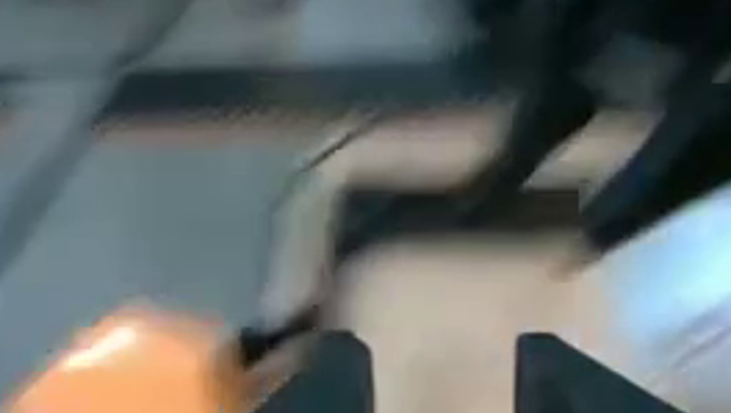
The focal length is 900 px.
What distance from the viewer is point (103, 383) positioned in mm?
1477

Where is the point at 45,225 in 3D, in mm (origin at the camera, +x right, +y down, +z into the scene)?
(-834, 51, 2337)

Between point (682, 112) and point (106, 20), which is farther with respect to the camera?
point (106, 20)

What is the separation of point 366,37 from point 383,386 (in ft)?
8.690

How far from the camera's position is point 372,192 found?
2.510 ft

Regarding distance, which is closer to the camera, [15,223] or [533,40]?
[533,40]

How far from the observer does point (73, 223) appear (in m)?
2.338

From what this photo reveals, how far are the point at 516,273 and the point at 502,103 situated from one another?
13.66 inches

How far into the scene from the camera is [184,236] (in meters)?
2.236

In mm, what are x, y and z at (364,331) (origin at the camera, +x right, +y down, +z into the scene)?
(-1, 90, 648)

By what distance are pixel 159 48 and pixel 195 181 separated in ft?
3.168

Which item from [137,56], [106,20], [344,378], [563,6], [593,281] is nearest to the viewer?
[344,378]

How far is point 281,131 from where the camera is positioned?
2.650 metres

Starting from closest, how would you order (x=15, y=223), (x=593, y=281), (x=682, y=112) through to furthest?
(x=682, y=112)
(x=593, y=281)
(x=15, y=223)

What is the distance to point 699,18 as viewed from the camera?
32.8 centimetres

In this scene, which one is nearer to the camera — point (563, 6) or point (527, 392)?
point (527, 392)

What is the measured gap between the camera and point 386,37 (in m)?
3.135

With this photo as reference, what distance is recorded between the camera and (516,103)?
35.6 cm

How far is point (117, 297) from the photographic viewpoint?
2.053 m

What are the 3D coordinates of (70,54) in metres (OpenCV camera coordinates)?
(-1.070, -0.552, 3.256)

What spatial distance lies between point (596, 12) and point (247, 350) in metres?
0.355

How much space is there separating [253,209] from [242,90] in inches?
27.74

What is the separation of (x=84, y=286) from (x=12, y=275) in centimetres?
20.1
